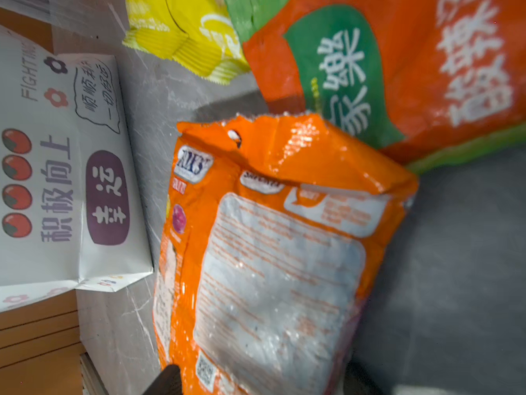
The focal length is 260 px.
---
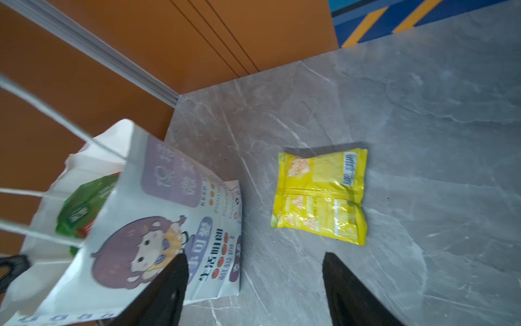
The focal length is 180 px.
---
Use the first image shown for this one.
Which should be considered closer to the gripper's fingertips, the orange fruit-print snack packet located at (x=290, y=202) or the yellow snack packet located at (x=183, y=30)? the orange fruit-print snack packet
